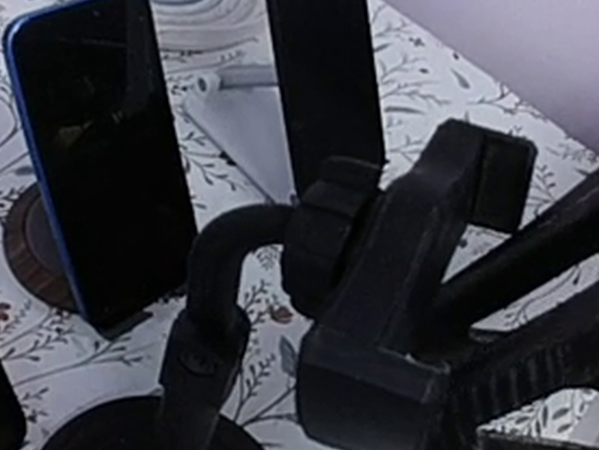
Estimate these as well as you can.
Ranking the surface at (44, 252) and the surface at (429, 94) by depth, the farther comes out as the surface at (429, 94).
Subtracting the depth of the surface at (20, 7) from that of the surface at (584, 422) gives -11.0 cm.
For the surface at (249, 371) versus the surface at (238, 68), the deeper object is the surface at (238, 68).
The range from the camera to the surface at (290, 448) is 33.0 cm.
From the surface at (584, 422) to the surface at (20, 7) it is 46.1 cm.
